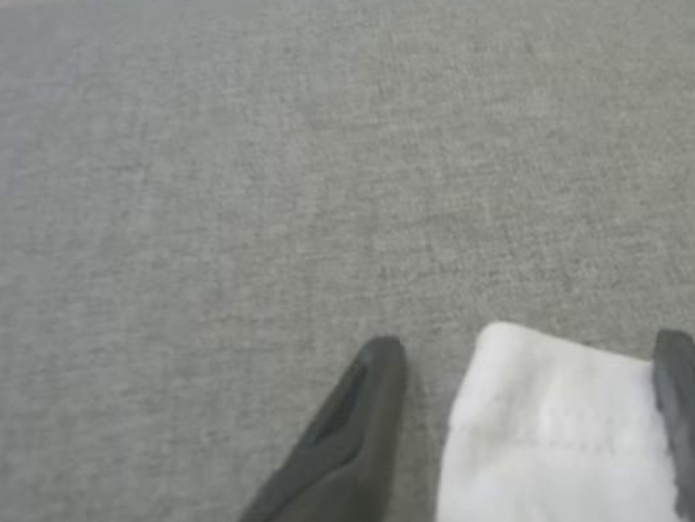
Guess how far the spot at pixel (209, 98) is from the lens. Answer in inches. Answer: 5.9 in
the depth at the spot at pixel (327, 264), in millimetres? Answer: 117 mm
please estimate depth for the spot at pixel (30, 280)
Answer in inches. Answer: 5.0 in
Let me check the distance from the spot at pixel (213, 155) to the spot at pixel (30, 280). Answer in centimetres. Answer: 3.9 cm
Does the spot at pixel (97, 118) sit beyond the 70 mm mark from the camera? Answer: yep
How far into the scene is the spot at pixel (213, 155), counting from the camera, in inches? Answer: 5.4 in
